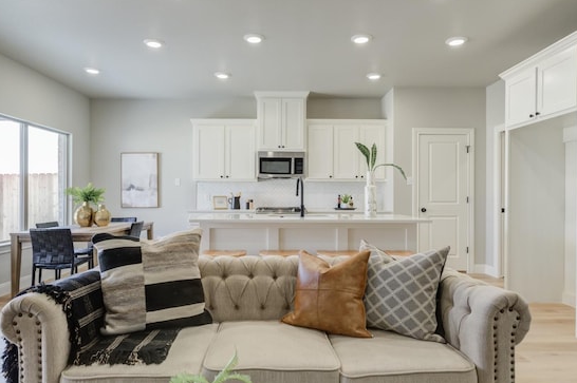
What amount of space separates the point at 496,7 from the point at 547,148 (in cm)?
159

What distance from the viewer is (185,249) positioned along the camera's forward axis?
199 cm

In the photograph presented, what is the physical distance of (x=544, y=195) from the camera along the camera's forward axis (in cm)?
401

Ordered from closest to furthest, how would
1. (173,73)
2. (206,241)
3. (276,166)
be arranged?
(206,241), (173,73), (276,166)

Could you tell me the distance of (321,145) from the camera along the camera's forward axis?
5.94m

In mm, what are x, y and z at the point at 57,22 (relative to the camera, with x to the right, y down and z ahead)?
(-2048, -1498, 3474)

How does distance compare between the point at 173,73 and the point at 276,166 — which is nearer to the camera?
the point at 173,73

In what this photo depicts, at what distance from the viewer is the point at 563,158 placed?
157 inches

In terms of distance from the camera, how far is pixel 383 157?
5928mm

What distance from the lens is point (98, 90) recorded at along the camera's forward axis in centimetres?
574

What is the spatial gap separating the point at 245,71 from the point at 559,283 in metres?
4.22

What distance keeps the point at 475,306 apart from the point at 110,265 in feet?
5.35

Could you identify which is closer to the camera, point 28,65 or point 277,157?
point 28,65

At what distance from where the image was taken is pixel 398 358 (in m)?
1.57

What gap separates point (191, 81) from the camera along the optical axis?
532cm

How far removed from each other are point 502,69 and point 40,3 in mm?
4884

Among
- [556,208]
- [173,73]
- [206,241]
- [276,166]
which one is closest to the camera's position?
[206,241]

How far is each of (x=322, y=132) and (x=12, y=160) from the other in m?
4.07

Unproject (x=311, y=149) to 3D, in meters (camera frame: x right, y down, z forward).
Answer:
(0.34, -0.64, 5.93)

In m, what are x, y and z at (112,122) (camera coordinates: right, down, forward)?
(-2.82, -1.10, 6.25)

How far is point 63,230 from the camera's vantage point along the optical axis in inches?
142

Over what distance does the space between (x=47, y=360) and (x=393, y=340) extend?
143 cm

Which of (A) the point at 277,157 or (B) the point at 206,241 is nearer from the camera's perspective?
(B) the point at 206,241
